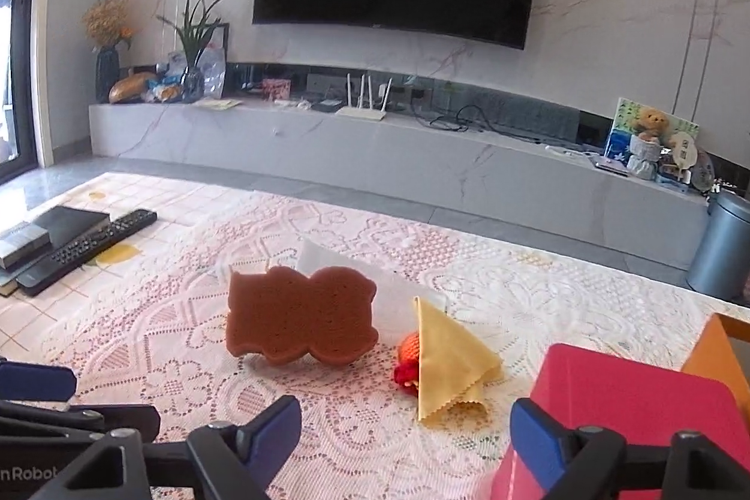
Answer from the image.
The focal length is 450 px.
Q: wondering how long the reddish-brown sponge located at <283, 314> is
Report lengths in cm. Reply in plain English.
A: Lengthwise, the reddish-brown sponge located at <283, 314> comes in at around 10.9 cm.
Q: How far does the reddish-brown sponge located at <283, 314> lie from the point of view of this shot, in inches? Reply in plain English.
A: In camera coordinates, the reddish-brown sponge located at <283, 314> has a depth of 12.8 in.
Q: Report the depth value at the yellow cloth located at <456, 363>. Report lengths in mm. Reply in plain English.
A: The yellow cloth located at <456, 363> lies at roughly 317 mm from the camera.
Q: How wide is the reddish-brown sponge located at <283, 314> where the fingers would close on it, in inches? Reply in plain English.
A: Side to side, the width of the reddish-brown sponge located at <283, 314> is about 2.4 in.
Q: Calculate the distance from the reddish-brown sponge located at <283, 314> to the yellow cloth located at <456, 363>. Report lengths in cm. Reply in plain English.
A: From the reddish-brown sponge located at <283, 314> to the yellow cloth located at <456, 363> it is 13.2 cm.
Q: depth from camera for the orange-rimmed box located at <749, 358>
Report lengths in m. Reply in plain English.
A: Looking through the camera, the orange-rimmed box located at <749, 358> is about 0.277 m away.
